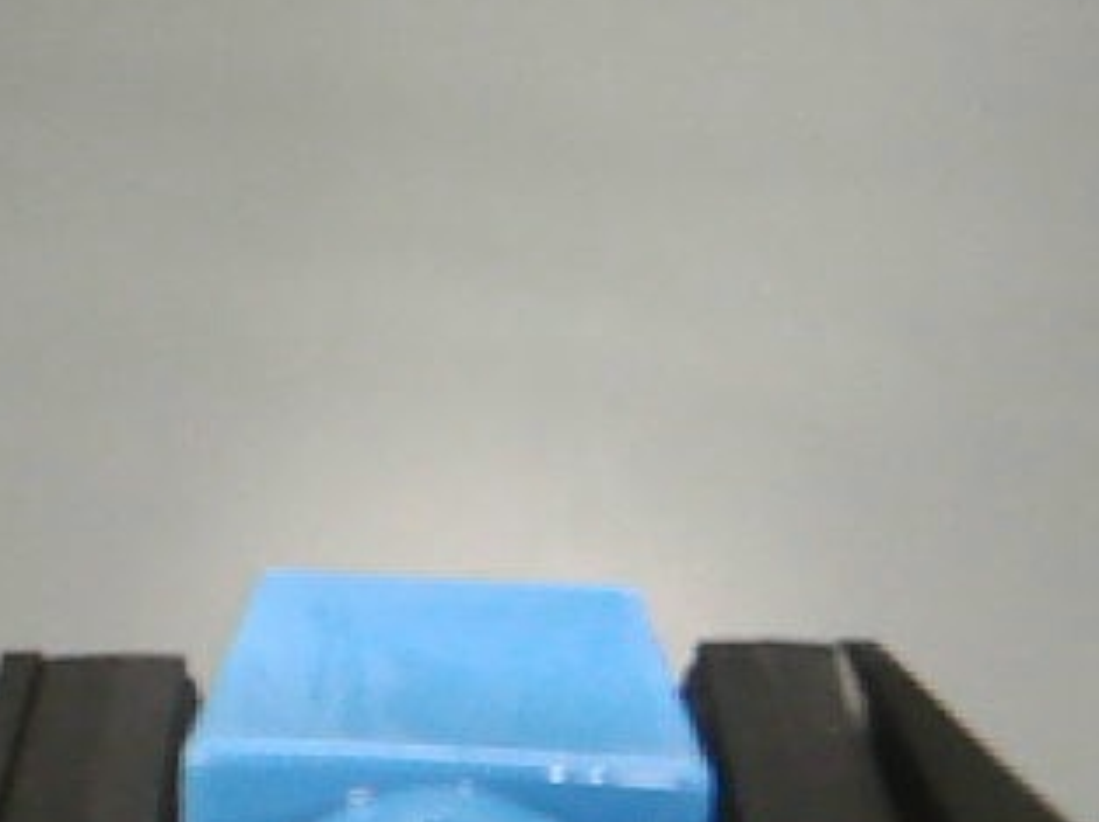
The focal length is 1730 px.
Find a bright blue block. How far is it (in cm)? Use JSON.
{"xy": [369, 687], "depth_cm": 12.5}
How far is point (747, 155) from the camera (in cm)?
167.1
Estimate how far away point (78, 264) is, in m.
1.57
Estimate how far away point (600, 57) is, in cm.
175.7
